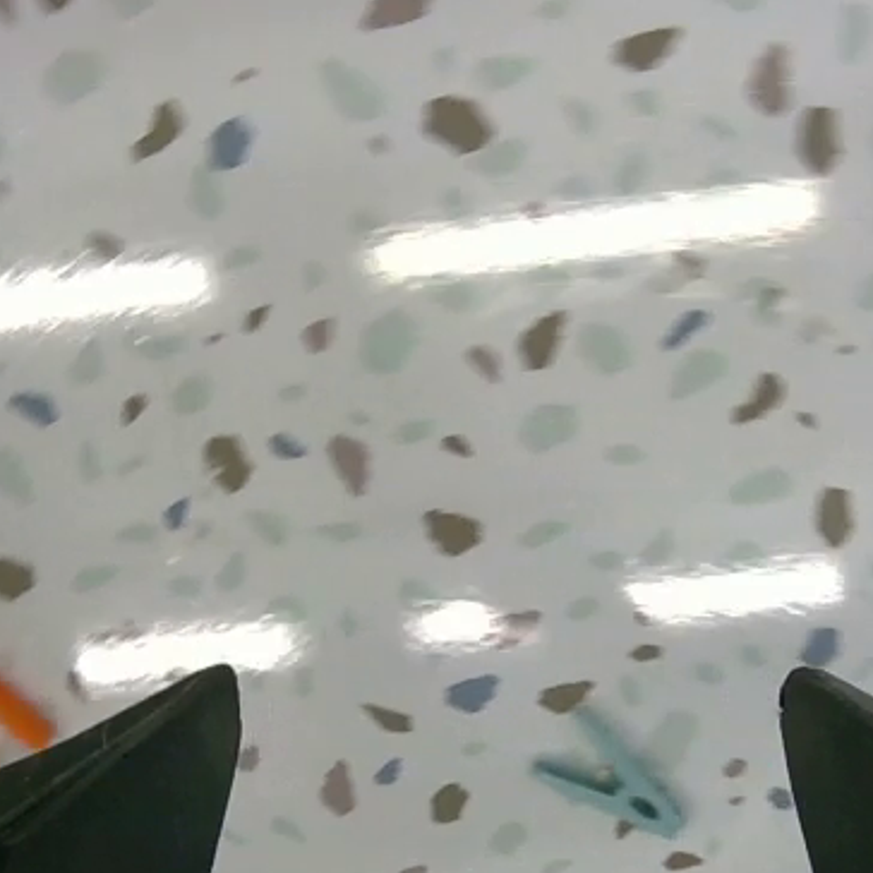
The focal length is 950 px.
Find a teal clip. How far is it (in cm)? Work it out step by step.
Pixel: (624, 792)
Endpoints: (597, 809), (639, 754)
Span in pixels = √((639 − 597)² + (809 − 754)²) = 69 px
Real span ≈ 2.4 cm
Distance from the camera = focal length × real span / span in pixels = 950 × 2.4 / 69 = 33.0 cm
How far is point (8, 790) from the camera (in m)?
0.10
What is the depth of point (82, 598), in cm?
32.0
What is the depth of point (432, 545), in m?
0.32
